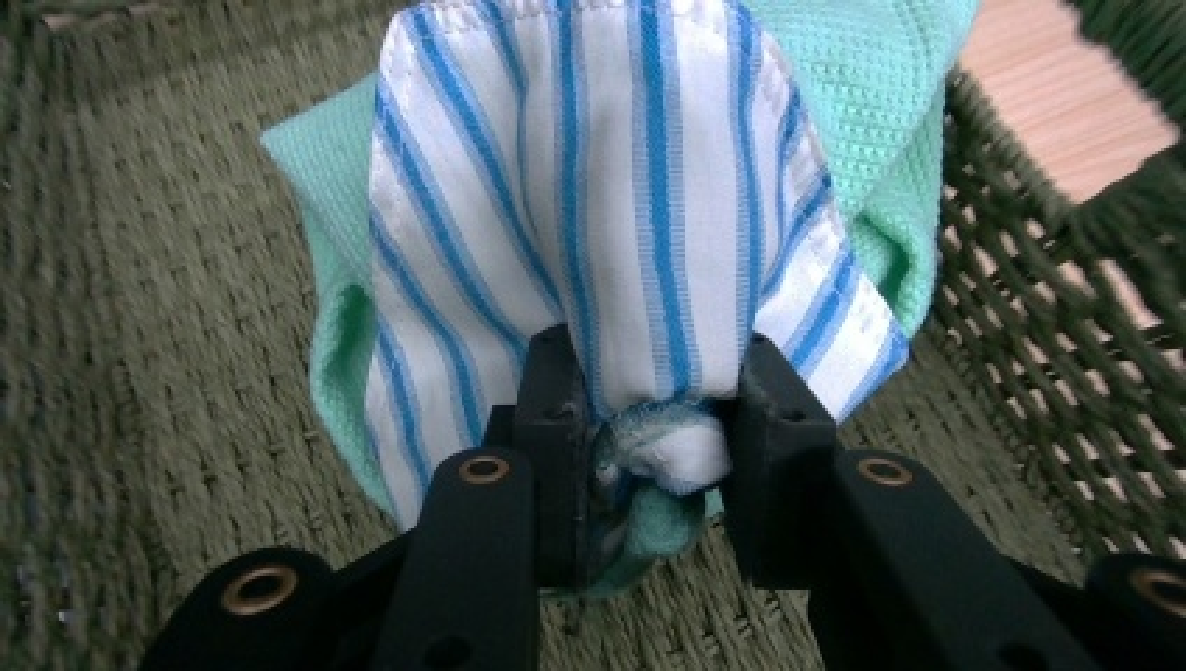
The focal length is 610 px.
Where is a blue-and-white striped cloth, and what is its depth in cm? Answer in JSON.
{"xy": [602, 188], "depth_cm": 8.2}
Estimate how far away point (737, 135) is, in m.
0.08
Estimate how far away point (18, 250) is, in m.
0.18
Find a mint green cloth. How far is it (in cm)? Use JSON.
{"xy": [871, 48], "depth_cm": 10.6}
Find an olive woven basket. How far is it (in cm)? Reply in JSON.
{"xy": [172, 465], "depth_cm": 18.7}
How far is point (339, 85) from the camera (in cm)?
23.5
